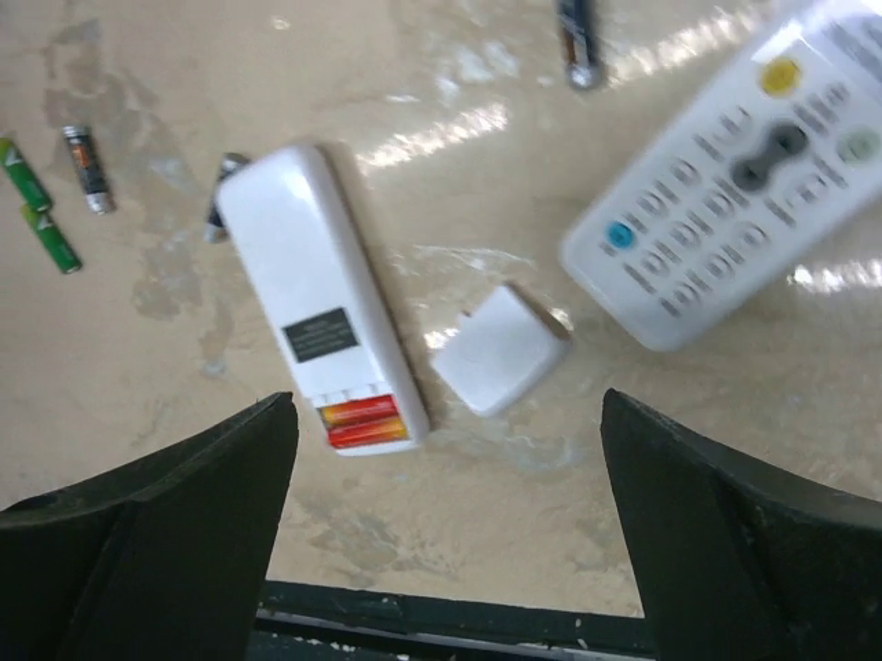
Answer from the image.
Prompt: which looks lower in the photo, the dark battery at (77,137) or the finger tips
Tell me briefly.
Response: In the photo, the finger tips appear lower than the dark battery at (77,137).

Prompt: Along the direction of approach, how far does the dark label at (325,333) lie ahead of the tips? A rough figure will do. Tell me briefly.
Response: Something like 6 centimetres.

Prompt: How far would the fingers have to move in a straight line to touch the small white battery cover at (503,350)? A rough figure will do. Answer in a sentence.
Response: I estimate 6 centimetres.

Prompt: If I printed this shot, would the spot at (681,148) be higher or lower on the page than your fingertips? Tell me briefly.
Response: The spot at (681,148) is higher in the shot.

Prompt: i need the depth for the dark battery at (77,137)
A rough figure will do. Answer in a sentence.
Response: It's about 27 centimetres away.

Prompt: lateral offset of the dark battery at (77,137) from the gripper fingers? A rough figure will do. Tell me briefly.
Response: Close to 18 centimetres left.

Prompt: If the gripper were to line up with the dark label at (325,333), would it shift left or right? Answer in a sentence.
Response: I'm going with left.

